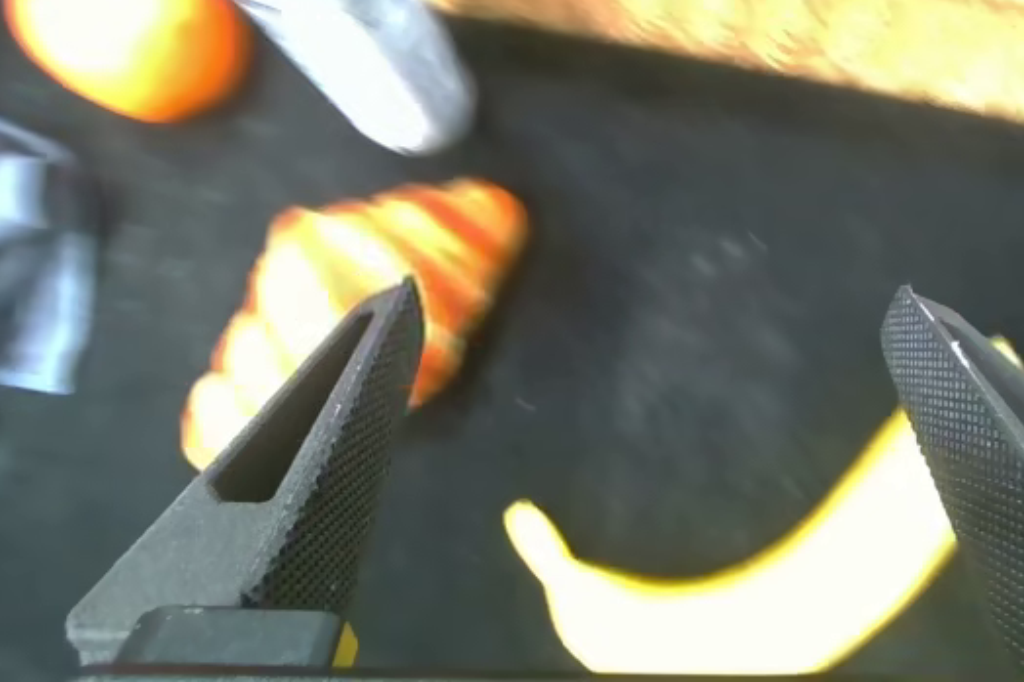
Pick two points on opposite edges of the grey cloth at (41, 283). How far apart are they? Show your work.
Real size ~ 11.2 cm
Endpoints: (41, 137), (41, 389)
Size in the image = 389 - 137 = 252 px
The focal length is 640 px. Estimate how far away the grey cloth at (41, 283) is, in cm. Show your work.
Distance = focal length * real size / size in the image = 640 * 11.2 / 252 = 28.4 cm
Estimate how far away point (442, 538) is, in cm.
24.3
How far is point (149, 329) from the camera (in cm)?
27.3
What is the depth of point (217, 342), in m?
0.268
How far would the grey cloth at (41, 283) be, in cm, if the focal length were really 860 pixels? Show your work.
Distance = focal length * real size / size in the image = 860 * 11.2 / 252 = 38.2 cm
